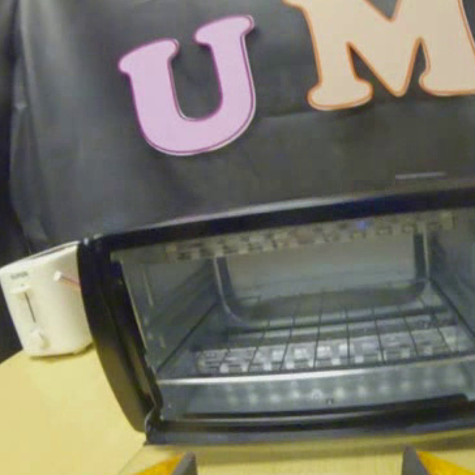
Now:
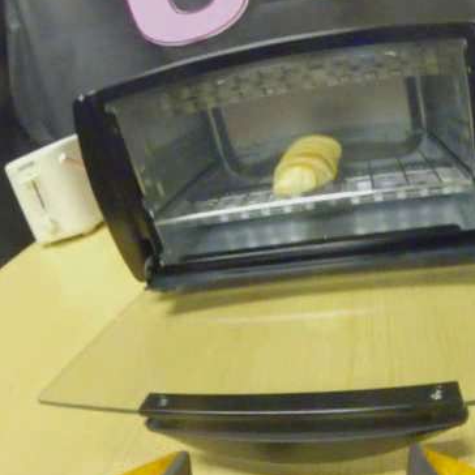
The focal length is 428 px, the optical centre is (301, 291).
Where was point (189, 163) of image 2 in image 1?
[192, 310]
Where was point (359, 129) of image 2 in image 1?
[362, 274]
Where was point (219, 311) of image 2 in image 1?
[219, 469]
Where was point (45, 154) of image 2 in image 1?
[39, 266]
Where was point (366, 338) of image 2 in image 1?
out of view
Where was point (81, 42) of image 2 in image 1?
[84, 136]
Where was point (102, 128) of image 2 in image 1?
[106, 279]
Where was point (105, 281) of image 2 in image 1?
[96, 409]
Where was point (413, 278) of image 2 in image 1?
[416, 443]
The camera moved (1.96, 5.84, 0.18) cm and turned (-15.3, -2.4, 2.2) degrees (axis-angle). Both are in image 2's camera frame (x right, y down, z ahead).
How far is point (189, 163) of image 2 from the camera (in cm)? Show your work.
Same point in image 1: (192, 310)
Lens distortion: too large to triangulate
Depth: about 38.7 cm
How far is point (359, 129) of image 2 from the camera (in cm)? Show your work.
Same point in image 1: (362, 274)
Lens distortion: too large to triangulate
Depth: about 45.9 cm
